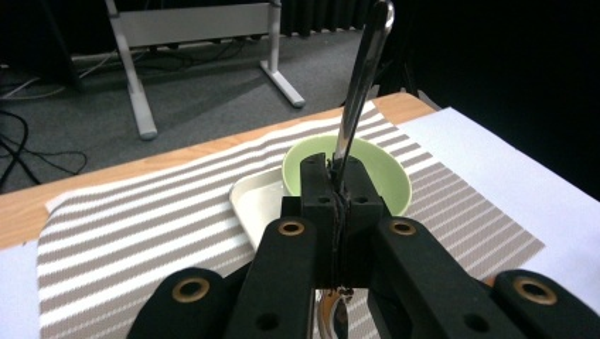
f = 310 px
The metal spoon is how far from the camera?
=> About 83 mm
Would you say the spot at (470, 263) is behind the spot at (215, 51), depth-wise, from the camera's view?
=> No
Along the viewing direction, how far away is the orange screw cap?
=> I'd need a view that shows the orange screw cap, and this one doesn't.
